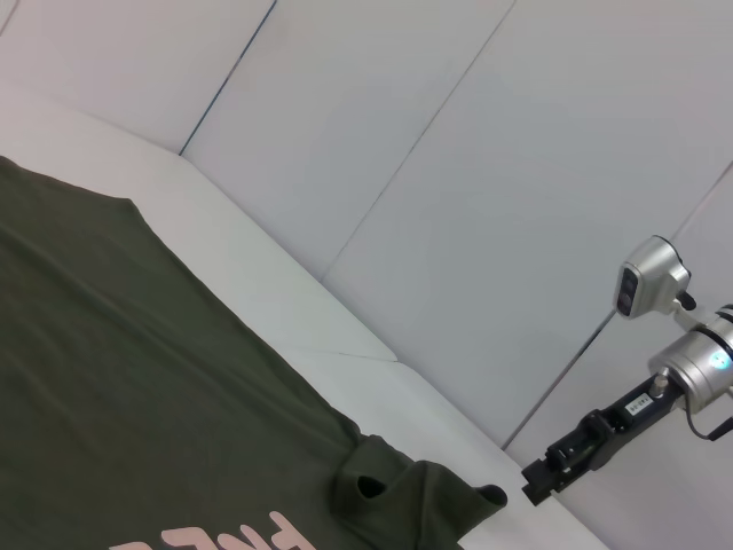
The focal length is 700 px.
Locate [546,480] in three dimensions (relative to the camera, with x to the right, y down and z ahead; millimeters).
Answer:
(170, 182, 635)

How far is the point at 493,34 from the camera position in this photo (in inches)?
38.89

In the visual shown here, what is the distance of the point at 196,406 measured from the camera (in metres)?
0.50

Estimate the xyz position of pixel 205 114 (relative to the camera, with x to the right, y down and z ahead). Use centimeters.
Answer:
(-26.9, -29.2, 123.4)

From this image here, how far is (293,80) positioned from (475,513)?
0.82 metres

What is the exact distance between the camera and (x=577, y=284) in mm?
896

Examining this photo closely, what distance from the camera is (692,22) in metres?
0.86

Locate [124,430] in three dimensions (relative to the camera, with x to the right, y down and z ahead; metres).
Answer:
(-0.141, 0.091, 0.424)

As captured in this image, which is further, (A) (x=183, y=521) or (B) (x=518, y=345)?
(B) (x=518, y=345)

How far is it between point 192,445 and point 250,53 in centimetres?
90.5

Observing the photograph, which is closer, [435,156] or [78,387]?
[78,387]

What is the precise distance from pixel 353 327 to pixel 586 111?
423 millimetres

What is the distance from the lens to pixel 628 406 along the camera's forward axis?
630mm

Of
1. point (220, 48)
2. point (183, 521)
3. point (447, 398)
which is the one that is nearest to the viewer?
point (183, 521)

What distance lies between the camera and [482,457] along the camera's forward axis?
0.83 metres

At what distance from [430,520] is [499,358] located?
43.1 centimetres

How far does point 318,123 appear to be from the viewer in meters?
1.12

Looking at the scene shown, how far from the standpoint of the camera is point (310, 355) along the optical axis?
2.503 feet

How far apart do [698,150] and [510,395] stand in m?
0.38

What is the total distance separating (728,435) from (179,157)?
3.080 feet

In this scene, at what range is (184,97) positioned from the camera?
46.19 inches

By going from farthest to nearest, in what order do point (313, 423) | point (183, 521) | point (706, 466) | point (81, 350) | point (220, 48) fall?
point (220, 48)
point (706, 466)
point (313, 423)
point (81, 350)
point (183, 521)
